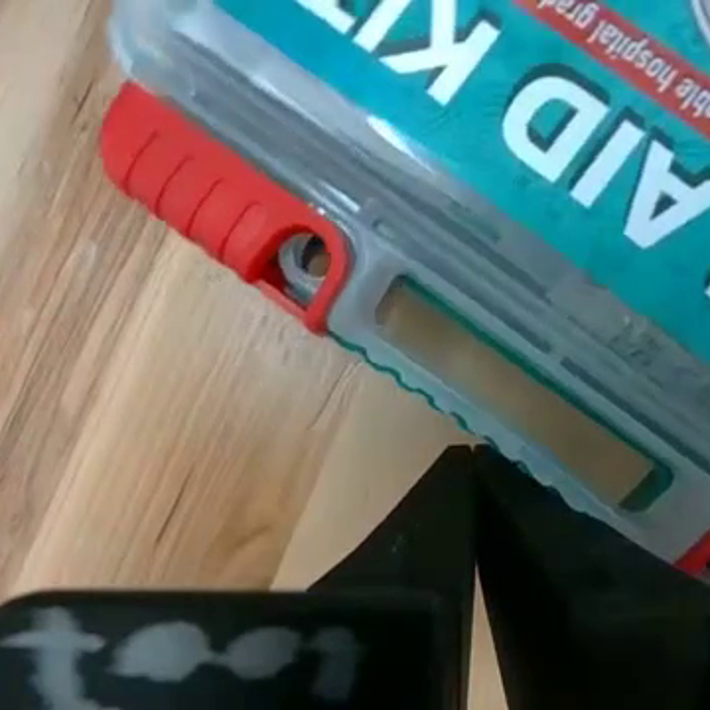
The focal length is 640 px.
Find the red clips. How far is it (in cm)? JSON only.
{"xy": [212, 188], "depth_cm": 7.8}
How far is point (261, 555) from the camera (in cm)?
11.9
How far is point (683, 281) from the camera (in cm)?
7.5
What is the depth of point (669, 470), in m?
0.079
